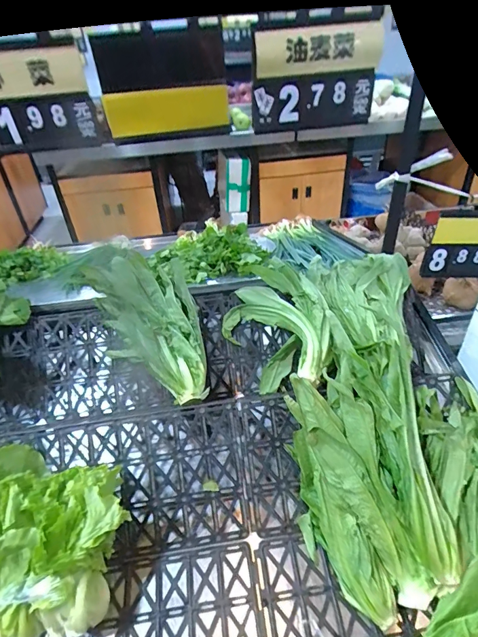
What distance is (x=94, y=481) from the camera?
0.495 metres

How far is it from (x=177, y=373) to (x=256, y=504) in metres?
0.240

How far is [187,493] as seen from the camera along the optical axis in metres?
0.576

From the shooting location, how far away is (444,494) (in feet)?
1.759

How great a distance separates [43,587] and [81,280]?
1.712 ft

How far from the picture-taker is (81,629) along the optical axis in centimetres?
45.6

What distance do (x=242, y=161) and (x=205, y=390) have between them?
2349 mm

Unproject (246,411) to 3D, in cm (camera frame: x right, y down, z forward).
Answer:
(1.2, 14.6, 59.6)

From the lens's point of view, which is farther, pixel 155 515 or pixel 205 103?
pixel 205 103

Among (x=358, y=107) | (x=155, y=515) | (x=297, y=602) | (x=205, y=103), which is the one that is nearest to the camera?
(x=297, y=602)

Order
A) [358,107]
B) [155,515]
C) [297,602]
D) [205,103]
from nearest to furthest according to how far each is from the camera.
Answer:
[297,602] < [155,515] < [358,107] < [205,103]

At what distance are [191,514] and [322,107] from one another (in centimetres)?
72.6

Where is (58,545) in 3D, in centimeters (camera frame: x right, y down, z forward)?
(-21.5, 27.0, 45.4)

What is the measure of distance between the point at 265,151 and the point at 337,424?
2.455 metres

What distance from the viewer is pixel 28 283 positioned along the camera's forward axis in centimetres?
117.5

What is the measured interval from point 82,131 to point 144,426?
551 mm

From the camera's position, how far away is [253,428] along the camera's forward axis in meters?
0.600

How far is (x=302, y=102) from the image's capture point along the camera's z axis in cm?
68.1

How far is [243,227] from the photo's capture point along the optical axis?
114.0 cm

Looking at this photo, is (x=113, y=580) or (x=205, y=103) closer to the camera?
(x=113, y=580)

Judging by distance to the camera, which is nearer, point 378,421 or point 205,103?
point 378,421

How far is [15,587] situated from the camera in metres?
0.450

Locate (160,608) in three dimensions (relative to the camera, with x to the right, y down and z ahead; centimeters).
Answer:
(-10.5, 39.0, 51.3)
